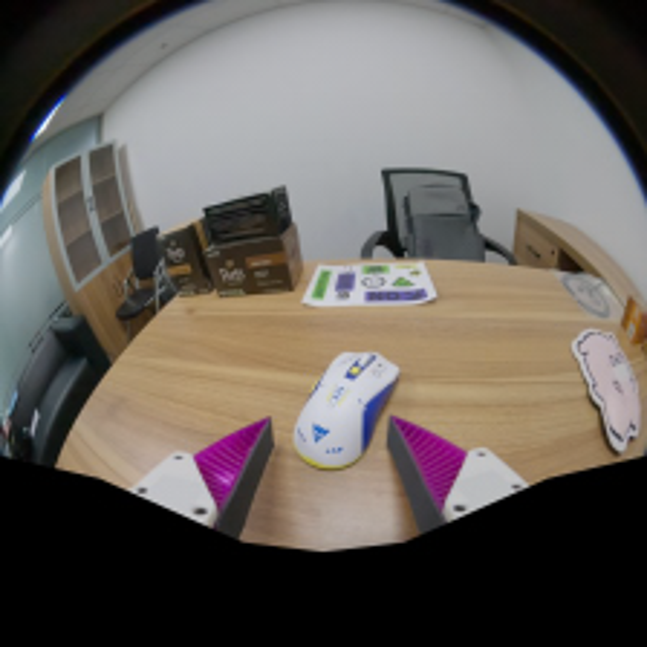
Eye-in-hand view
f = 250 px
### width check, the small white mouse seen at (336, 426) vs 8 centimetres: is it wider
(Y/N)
N

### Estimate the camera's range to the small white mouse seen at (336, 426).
179 millimetres.

